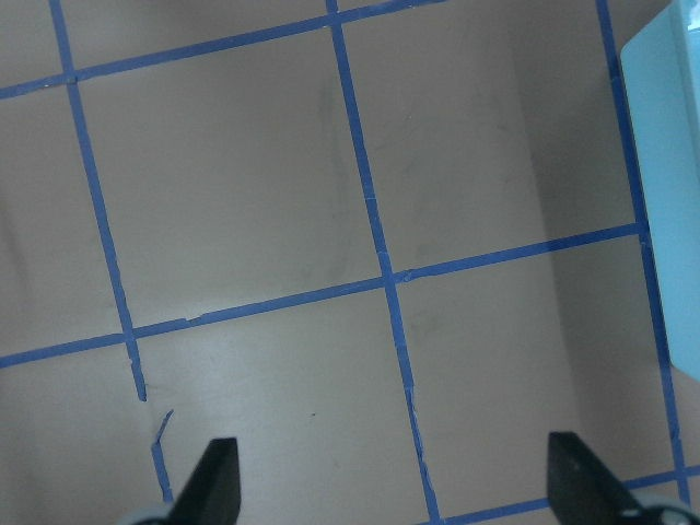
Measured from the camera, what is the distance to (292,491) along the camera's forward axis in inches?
18.93

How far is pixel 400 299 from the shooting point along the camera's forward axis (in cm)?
46.8

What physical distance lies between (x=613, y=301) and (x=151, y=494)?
46.8 centimetres

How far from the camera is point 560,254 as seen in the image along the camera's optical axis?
0.47 m

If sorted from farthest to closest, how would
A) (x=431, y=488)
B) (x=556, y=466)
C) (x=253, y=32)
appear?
(x=431, y=488)
(x=253, y=32)
(x=556, y=466)

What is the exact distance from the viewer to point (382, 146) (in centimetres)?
45.8

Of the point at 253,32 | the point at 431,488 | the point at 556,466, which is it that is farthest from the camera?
the point at 431,488

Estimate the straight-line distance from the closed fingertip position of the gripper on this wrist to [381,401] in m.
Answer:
0.32

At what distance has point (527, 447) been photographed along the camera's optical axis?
0.48 meters

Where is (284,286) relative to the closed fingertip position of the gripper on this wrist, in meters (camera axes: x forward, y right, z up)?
(0.307, -0.074, 0.036)

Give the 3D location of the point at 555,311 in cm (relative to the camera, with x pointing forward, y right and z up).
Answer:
(46.9, 18.7, -4.5)

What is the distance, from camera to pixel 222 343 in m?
0.47

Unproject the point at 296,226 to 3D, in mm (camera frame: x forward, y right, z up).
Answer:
(464, -50, 33)

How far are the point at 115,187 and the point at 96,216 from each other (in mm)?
31

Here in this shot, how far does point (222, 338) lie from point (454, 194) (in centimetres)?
25.0

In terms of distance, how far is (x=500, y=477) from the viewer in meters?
0.48

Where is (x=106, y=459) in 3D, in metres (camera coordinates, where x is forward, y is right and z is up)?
(0.479, -0.232, -0.186)

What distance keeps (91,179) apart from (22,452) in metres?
0.27

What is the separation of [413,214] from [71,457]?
1.292 feet

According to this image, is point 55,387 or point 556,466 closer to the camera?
point 556,466

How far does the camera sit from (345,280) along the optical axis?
0.47 meters

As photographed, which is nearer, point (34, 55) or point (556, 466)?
point (556, 466)

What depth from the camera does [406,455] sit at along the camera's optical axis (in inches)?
18.84

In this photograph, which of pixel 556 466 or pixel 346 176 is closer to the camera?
pixel 556 466

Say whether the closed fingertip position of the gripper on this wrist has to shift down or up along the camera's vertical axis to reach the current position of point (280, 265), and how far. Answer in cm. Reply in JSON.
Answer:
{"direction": "up", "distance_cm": 5.5}

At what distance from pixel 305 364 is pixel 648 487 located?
0.35 meters

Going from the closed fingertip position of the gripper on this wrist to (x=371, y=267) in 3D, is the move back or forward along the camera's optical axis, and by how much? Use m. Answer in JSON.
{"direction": "forward", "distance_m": 0.306}
